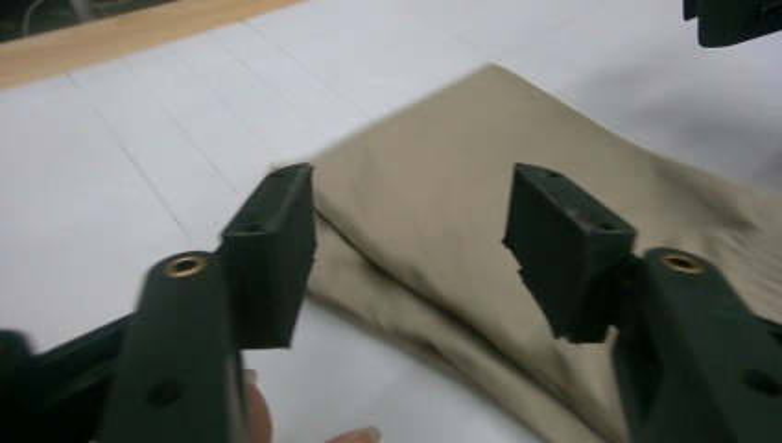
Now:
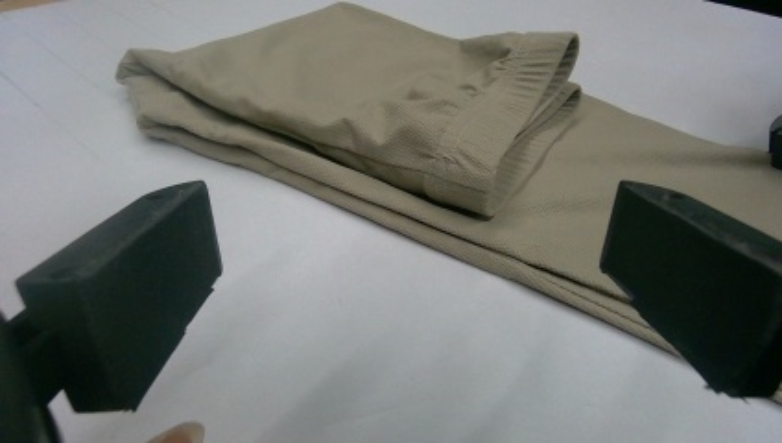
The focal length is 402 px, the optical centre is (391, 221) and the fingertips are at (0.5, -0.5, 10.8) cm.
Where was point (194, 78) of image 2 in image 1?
[351, 218]
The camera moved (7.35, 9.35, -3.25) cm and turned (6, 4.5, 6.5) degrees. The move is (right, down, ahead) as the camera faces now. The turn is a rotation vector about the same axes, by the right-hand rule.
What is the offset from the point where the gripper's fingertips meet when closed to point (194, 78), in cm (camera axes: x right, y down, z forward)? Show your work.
In image 1: (351, 218)
Lens distortion: small
Without the rotation = (351, 218) rotated by (-6, -4.5, -6.5) degrees = (321, 267)
Shift in y = 267 − 78 = 189 px
Pixels from centre = 267 − 221 = 46 px
Depth = (focal length × move down − pixels from centre × move ahead) / shift = (402 × 9.35 − 46 × (-3.25)) / 189 = (3758.7 − (-149.5)) / 189 = 3908.2 / 189 = 20.7 cm
Right of the camera = (x − centre x) × depth / focal length = (194 − 391) × 20.7 / 402 = -10.1 cm
Down from the camera = (y − centre y) × depth / focal length = (78 − 221) × 20.7 / 402 = -7.4 cm
From the fingertips = (right, down, depth) − fingertips = (-10.1, -7.4, 20.7) − (0.5, -0.5, 10.8) = (-10.6, -6.9, 9.9) cm
Between the fingers? no
